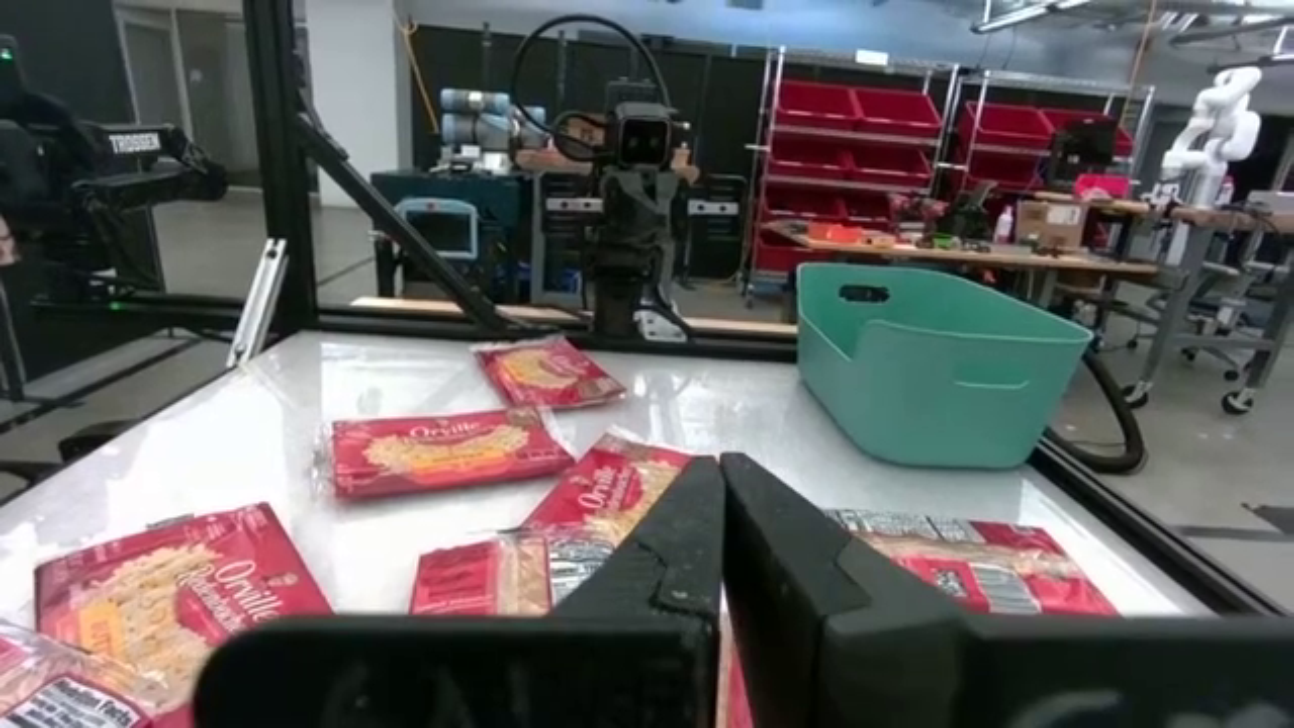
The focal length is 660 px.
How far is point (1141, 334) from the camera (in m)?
3.77
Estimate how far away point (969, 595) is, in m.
0.35
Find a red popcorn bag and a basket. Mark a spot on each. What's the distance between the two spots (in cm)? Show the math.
Red popcorn bag: at (415, 453), depth: about 45.5 cm
Basket: at (937, 360), depth: about 49.0 cm
Gap in the image plane: about 38.4 cm
Depth gap = 49.0 - 45.5 = 3.5 cm
Distance = sqrt(gap in the image plane^2 + depth gap^2) = sqrt(38.4^2 + 3.5^2) = 38.6 cm
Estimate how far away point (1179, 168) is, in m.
2.92
